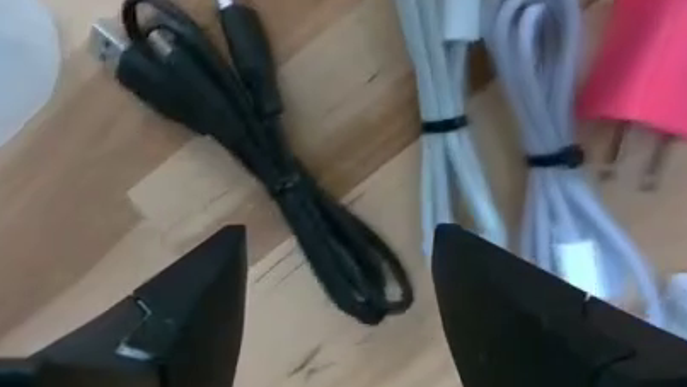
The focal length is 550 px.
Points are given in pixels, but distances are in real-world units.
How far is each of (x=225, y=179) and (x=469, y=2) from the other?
0.09m

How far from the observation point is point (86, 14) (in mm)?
163

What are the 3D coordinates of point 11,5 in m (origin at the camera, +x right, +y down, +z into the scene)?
(-0.103, -0.058, 0.160)

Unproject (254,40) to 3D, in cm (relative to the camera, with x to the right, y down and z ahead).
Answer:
(-2.6, -4.5, 15.9)

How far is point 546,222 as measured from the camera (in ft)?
0.56

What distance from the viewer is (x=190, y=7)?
6.47 inches

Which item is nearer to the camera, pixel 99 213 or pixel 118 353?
pixel 118 353

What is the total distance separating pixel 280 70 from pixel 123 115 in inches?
2.05

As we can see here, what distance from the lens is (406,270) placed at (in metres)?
0.19

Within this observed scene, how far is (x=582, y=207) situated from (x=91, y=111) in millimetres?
152

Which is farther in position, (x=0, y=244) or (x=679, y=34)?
(x=0, y=244)

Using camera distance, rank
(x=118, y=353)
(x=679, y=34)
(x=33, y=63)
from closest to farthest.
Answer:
(x=118, y=353)
(x=679, y=34)
(x=33, y=63)

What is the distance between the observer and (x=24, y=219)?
17.5cm

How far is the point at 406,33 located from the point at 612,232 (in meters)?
0.08

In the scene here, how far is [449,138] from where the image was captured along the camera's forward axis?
16.5 cm

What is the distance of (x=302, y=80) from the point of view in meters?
0.17

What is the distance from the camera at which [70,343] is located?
61 millimetres
